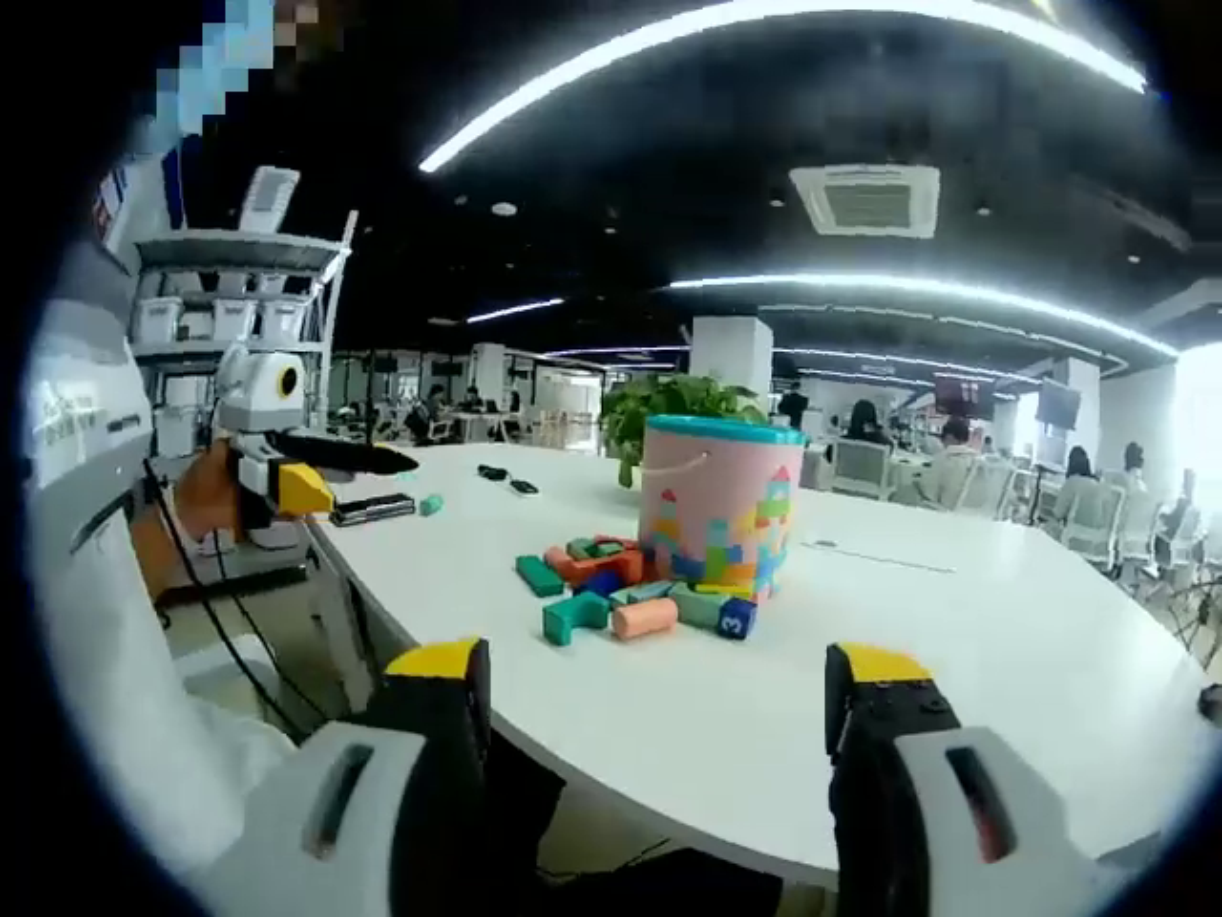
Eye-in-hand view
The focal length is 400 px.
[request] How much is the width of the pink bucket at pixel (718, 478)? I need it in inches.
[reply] About 6.9 in.
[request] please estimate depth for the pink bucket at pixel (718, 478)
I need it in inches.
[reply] About 16.0 in.
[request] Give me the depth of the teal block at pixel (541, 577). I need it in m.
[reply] About 0.437 m.
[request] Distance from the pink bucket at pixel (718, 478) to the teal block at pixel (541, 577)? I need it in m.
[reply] About 0.228 m.
